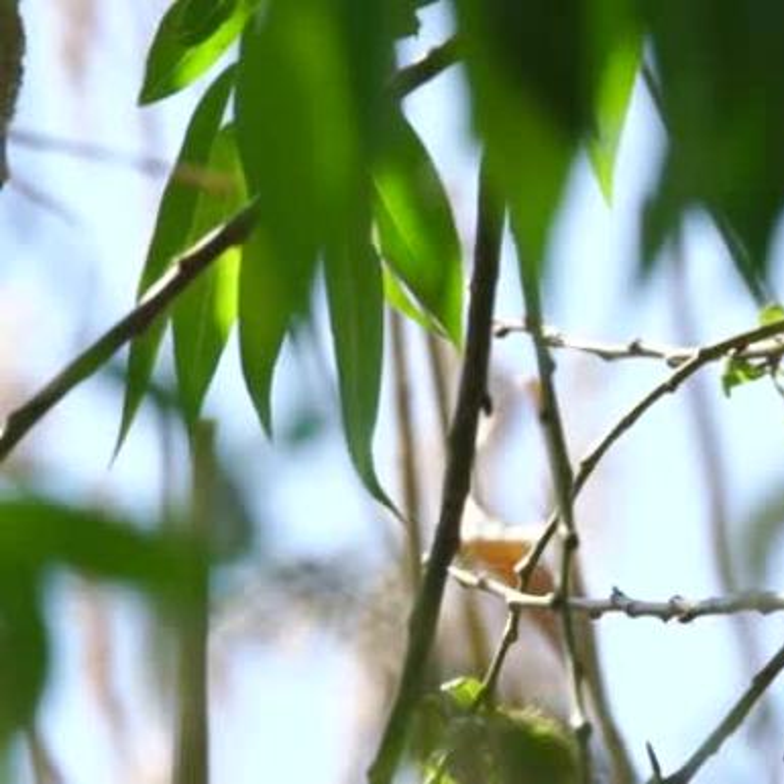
Question: From where this photo was taken, how far away is the green leaf at [174, 237], in cm?
Answer: 95.1 centimeters.

Question: Guess how far the bare branch at [630, 603] is from the lens. [cm]
Answer: 101.3 centimeters.

Question: I'm wondering how far the green leaf at [174, 237] is from the bare branch at [630, 603]. [cm]
Answer: 15.0 centimeters.

Question: How far from the camera would you say the spot at [296, 41] is, in cm?
Answer: 65.6 centimeters.

Question: What's the distance to the spot at [324, 104] from the camera position, in cm?
Answer: 65.4 centimeters.

Question: How far does the spot at [51, 652] lie from the point of view of this shot, in cm?
Answer: 64.3 centimeters.

Question: Say the depth of the spot at [15, 510]. [cm]
Answer: 64.5 centimeters.

